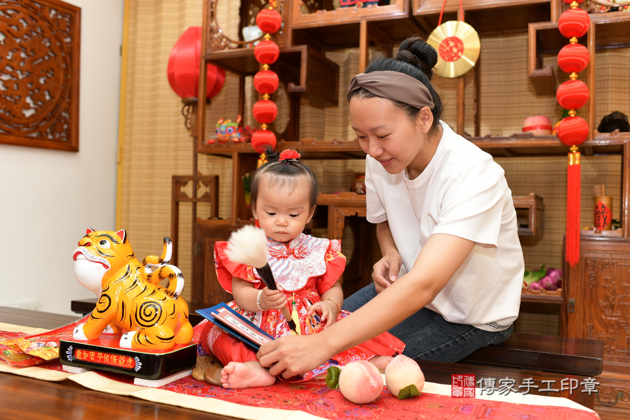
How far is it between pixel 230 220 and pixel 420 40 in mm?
1801

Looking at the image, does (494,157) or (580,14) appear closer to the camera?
(580,14)

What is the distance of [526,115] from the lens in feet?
9.09

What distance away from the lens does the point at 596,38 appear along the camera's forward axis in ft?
8.09

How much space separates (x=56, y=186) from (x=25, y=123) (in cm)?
47

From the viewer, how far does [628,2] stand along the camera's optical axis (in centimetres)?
211

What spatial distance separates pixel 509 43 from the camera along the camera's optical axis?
278 centimetres

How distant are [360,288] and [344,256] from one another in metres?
1.56

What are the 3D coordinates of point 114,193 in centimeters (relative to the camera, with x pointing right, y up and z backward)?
(-160, 13, -376)

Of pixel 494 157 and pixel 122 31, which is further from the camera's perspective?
pixel 122 31

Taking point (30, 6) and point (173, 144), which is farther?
point (173, 144)

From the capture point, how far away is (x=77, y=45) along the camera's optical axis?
11.0 ft

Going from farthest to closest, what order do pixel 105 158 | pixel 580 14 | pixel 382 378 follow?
pixel 105 158 → pixel 580 14 → pixel 382 378

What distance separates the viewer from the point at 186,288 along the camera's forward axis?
353cm

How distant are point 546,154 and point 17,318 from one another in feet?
8.69

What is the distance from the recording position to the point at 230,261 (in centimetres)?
115

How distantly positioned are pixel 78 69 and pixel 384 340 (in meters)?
3.20

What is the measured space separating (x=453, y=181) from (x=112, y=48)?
3.31m

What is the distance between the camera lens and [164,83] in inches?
145

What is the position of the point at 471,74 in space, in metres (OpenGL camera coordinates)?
(0.91, 0.79, -2.76)

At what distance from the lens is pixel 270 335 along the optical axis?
1043mm

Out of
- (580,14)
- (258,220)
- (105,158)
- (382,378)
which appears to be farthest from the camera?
(105,158)

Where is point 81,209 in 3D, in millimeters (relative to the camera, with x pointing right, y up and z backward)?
(-1730, 4, -3492)
